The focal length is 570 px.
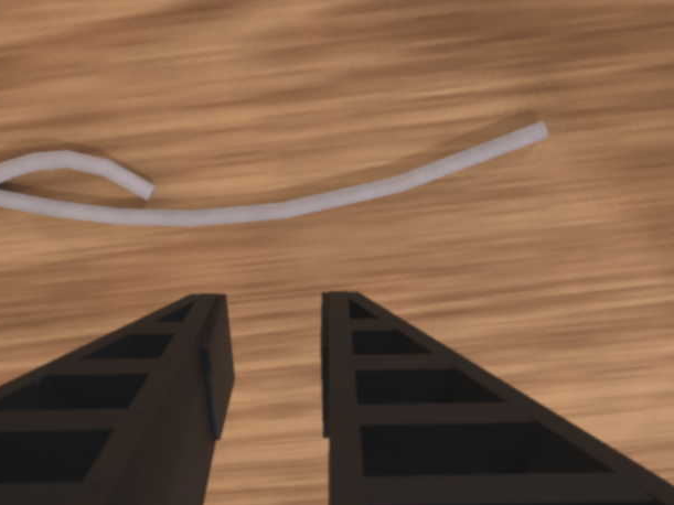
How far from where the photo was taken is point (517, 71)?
0.160 m

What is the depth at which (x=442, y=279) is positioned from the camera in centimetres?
18.8

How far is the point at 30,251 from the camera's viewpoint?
18.3cm

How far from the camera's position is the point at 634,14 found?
15.4 centimetres

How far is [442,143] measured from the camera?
169 millimetres

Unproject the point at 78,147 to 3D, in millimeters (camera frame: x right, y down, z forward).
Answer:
(-76, -31, 168)

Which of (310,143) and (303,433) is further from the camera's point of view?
(303,433)

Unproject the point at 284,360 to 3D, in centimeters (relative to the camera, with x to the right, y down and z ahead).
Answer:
(-1.9, 3.8, 20.2)

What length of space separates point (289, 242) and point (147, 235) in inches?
1.78

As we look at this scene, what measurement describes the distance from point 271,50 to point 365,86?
0.091 ft

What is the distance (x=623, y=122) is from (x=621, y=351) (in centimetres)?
8.3

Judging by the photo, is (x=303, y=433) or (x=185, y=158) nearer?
(x=185, y=158)

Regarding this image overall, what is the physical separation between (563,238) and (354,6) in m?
0.097

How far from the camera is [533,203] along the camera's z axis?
17.7 centimetres

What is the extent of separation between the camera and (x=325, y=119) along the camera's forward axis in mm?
165

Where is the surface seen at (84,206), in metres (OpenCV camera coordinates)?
(-0.076, -0.014, 0.172)

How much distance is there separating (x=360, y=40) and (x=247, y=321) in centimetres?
9.8

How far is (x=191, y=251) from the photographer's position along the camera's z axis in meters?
0.183

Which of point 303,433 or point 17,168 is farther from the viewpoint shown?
point 303,433

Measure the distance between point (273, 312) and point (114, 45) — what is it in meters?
0.094

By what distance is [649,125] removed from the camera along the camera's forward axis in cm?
16.7
